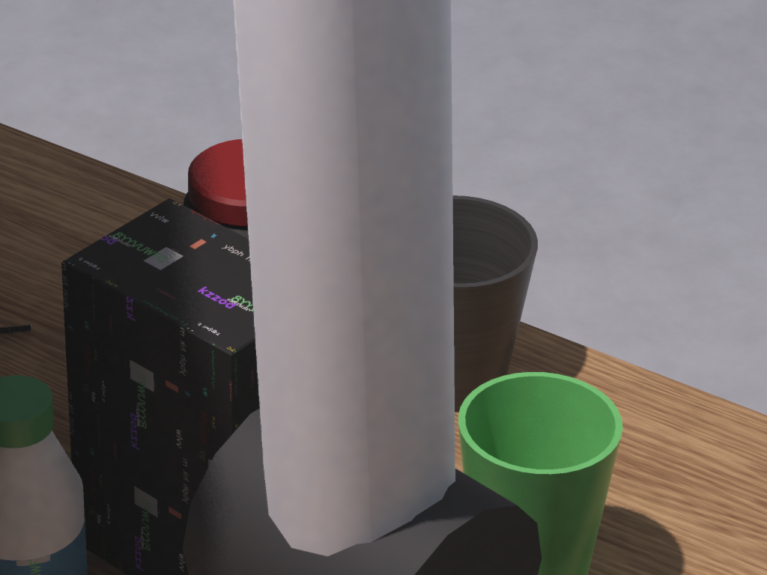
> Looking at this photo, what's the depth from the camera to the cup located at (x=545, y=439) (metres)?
Approximately 1.26 meters.
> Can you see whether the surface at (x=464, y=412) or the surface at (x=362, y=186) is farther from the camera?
The surface at (x=464, y=412) is the more distant one.
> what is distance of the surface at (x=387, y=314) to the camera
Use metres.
Its depth is about 0.99 meters.
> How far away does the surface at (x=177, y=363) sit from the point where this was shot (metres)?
The camera is 1.17 meters from the surface at (x=177, y=363).
